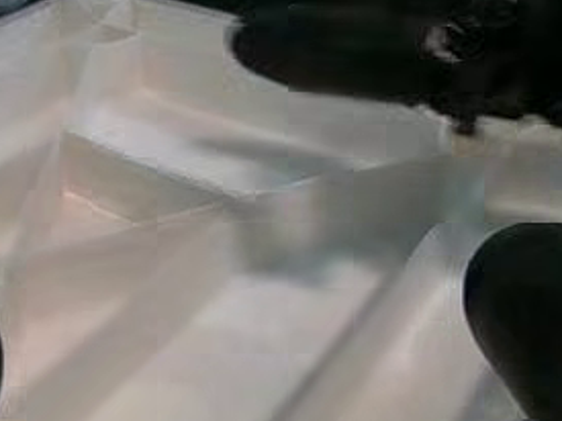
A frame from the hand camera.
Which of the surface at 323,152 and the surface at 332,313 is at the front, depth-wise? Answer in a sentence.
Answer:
Out of the surface at 323,152 and the surface at 332,313, closest to the camera is the surface at 332,313.
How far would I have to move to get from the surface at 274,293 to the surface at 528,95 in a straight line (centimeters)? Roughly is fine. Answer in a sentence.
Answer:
Between the surface at 274,293 and the surface at 528,95, the distance is 11 cm.
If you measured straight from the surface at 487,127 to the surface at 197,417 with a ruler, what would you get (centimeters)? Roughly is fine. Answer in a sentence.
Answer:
Between the surface at 487,127 and the surface at 197,417, the distance is 15 cm.
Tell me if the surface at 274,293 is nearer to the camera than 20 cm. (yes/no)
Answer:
no
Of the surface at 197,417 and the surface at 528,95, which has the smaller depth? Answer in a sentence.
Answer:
From the camera's viewpoint, the closer of the surface at 197,417 and the surface at 528,95 is the surface at 197,417.
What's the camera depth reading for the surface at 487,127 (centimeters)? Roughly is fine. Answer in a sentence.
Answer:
The z-distance from the camera to the surface at 487,127 is 31 cm.
